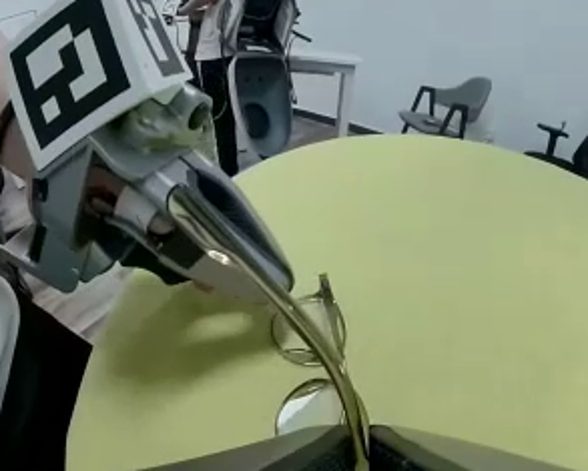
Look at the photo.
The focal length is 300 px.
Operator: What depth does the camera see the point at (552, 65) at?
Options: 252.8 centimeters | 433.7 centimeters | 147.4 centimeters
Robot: 147.4 centimeters
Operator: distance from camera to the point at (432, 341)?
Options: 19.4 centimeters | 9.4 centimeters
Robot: 19.4 centimeters
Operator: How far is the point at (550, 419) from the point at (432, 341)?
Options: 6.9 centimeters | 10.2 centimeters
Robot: 10.2 centimeters
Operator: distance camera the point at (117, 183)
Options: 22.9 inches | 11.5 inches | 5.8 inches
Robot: 5.8 inches
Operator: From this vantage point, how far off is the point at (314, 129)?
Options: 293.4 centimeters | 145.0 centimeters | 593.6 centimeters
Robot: 293.4 centimeters
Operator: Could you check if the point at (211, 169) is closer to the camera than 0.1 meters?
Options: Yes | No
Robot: No
